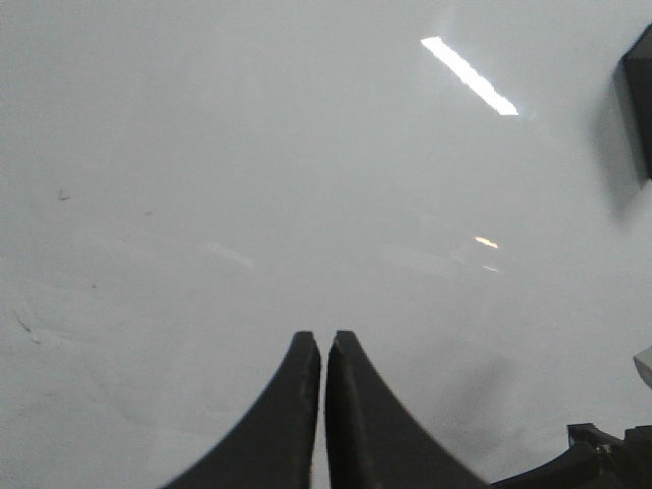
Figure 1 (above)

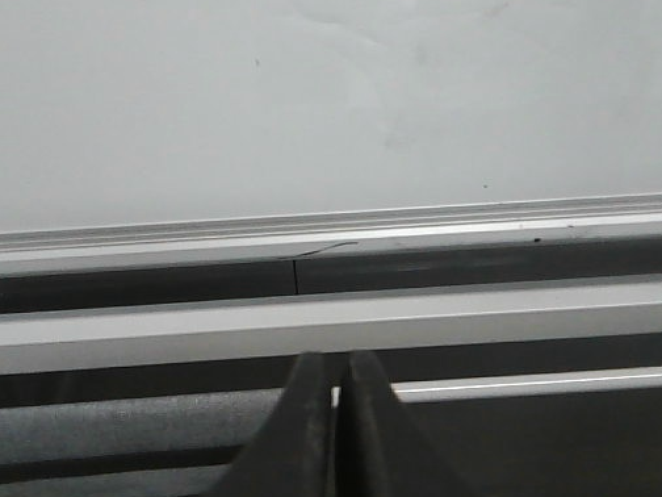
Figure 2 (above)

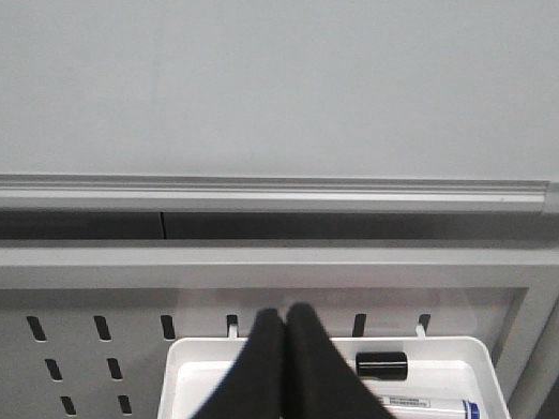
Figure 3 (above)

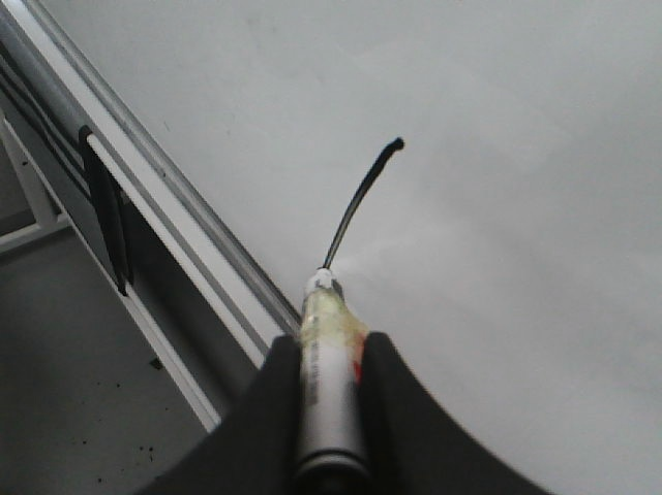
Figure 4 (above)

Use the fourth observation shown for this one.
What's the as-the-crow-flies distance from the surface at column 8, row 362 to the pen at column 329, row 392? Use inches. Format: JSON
{"value_in": 46.7}
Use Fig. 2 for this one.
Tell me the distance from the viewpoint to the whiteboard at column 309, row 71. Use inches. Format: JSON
{"value_in": 8.5}
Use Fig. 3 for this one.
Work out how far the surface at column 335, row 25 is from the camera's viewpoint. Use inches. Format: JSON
{"value_in": 8.8}
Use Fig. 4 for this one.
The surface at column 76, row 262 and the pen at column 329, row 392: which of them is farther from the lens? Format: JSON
{"value": "surface at column 76, row 262"}
